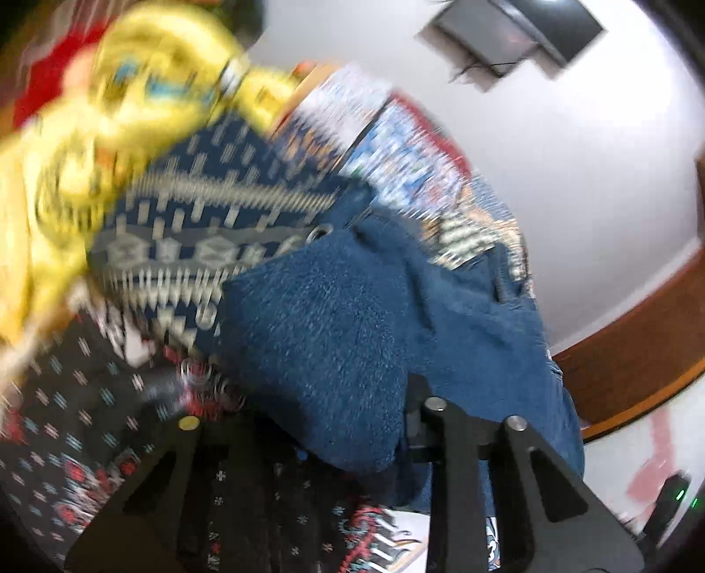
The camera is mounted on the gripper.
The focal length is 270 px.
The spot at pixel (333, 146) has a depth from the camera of 33.8 cm.
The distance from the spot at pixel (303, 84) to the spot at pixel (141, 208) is 29.0 cm.
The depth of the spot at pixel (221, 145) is 19.6 cm.
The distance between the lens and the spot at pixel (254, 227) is 19.0 cm.
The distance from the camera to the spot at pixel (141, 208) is 13.1 cm.
